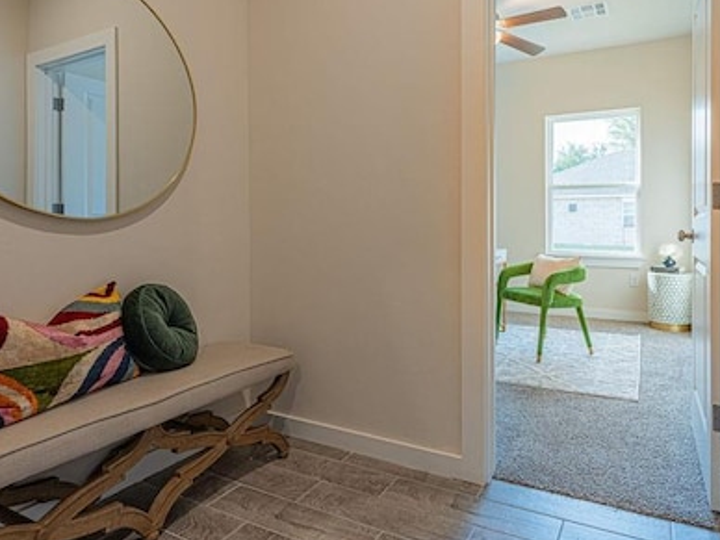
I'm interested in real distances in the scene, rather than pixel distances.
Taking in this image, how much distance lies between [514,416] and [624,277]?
2.79 metres

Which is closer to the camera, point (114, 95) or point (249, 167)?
point (114, 95)

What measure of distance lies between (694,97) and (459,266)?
1.44 m

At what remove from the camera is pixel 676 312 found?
13.0ft

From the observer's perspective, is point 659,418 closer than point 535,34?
Yes

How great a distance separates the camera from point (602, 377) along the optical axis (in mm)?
2949

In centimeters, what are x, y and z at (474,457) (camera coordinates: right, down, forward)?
(44, 69, 184)

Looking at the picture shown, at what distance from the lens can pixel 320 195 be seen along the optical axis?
2.12 metres

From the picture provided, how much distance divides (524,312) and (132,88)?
410 centimetres

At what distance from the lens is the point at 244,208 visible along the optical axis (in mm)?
2332

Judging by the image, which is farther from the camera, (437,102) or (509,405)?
(509,405)

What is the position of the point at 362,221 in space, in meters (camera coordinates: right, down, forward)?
(0.02, -0.21, 2.02)

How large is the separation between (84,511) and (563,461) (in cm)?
170

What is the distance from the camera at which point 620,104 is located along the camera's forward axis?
14.1ft

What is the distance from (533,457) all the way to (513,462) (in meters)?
0.10

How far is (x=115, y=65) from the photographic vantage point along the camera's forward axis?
5.88 feet

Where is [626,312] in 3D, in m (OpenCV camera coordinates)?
(2.58, 0.40, 4.46)

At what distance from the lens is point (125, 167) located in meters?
1.85

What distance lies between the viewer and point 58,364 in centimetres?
147

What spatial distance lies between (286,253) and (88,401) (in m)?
0.99

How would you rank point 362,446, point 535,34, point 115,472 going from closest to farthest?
point 115,472
point 362,446
point 535,34

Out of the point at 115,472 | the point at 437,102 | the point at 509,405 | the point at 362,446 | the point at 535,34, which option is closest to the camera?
the point at 115,472

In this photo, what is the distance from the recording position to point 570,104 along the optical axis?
15.0 feet
